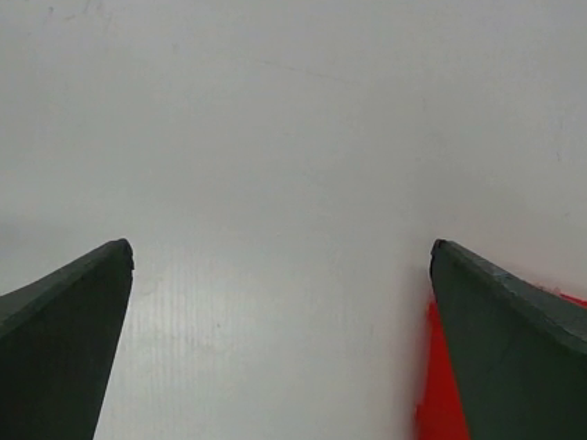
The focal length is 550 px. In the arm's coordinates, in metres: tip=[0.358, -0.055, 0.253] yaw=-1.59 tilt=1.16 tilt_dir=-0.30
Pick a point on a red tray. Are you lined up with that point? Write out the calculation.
Red tray: at (449, 431)
Where the gripper would land, going straight down: (87, 276)
Offset right in the picture ≈ 0.283 m
Offset up in the picture ≈ -0.123 m
Picture right, in the arm's axes = (cos(yaw), sin(yaw)) = (cos(-1.59), sin(-1.59)) = (-0.019, -1.000)
Picture up, in the arm's axes = (-sin(yaw), cos(yaw)) = (1.000, -0.019)
Move = offset right × picture right + offset up × picture up = 0.283 × (-0.019, -1.000) + (-0.123) × (1.000, -0.019) = (-0.128, -0.281) m
New position = tip + move = (0.358, -0.055) + (-0.128, -0.281) = (0.230, -0.336) m
Distance to move = √((-0.128)² + (-0.281)²) = 0.309 m
Lined up (within 0.02 m)? 0.309 ≥ 0.02, so no
